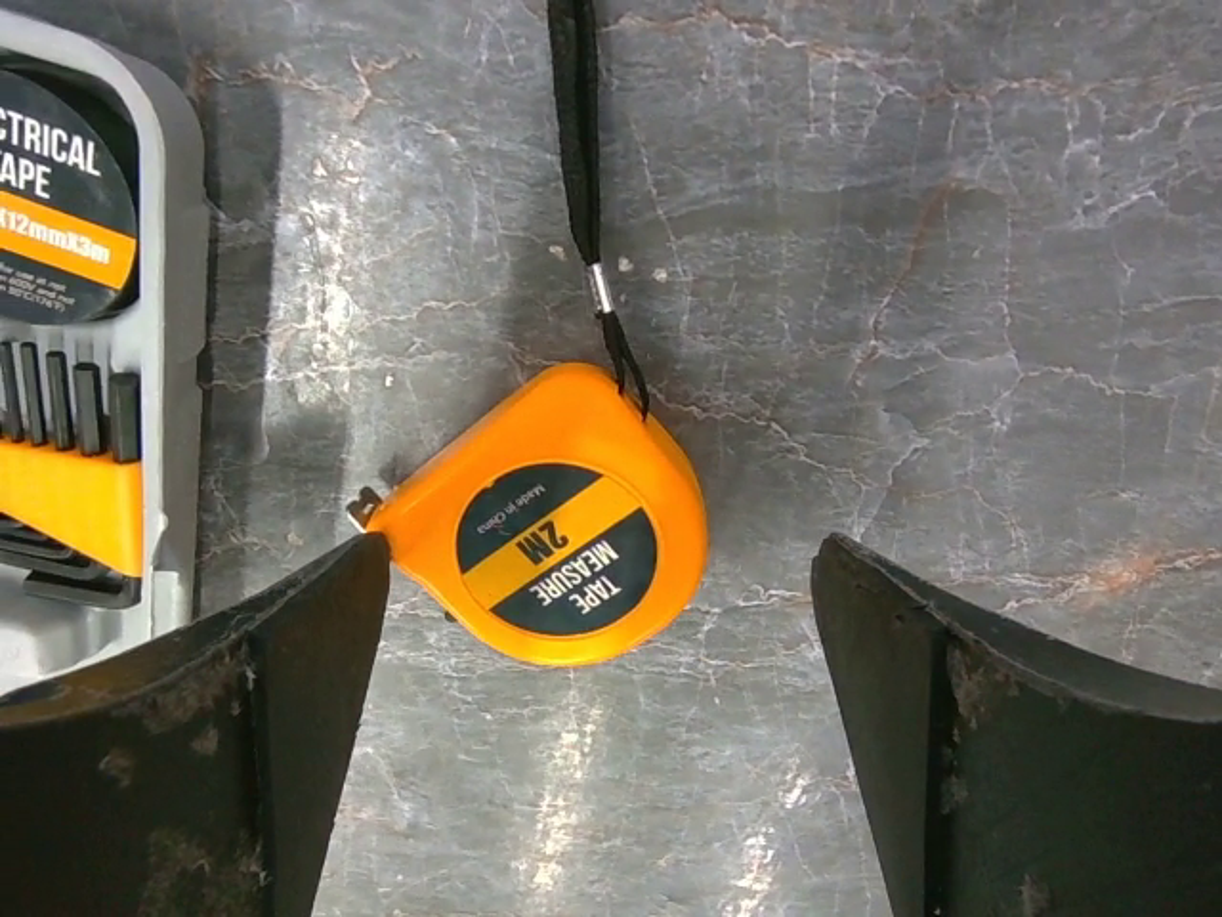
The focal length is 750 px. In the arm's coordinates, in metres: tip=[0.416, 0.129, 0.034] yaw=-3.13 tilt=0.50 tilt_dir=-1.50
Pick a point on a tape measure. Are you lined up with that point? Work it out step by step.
Tape measure: at (554, 530)
Going straight down, the gripper lands at: (597, 548)
Gap right in the image ≈ -0.009 m
Gap up in the image ≈ 0.004 m
Image right, in the arm's axes = (cos(yaw), sin(yaw)) = (cos(-3.13), sin(-3.13)) = (-1.000, -0.012)
Image up, in the arm's axes = (-sin(yaw), cos(yaw)) = (0.012, -1.000)
Move = gap right * image right + gap up * image up = -0.009 * (-1.000, -0.012) + 0.004 * (0.012, -1.000) = (0.009, -0.004) m
Target = tip + move = (0.416, 0.129) + (0.009, -0.004) = (0.425, 0.125) m
Length of the move = sqrt(0.009^2 + (-0.004)^2) = 0.010 m
Lined up (within 0.02 m)? 0.010 < 0.02, so yes
